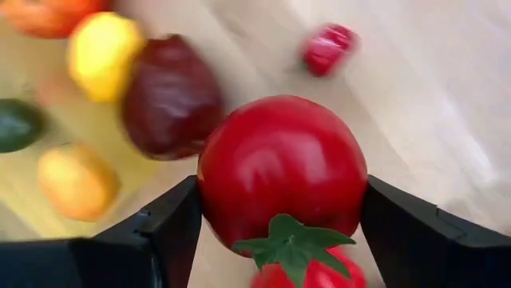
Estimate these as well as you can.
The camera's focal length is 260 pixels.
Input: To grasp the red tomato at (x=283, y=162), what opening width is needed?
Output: 4.3cm
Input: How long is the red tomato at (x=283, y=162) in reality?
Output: 6.1cm
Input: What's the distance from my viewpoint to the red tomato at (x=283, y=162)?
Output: 8.4cm
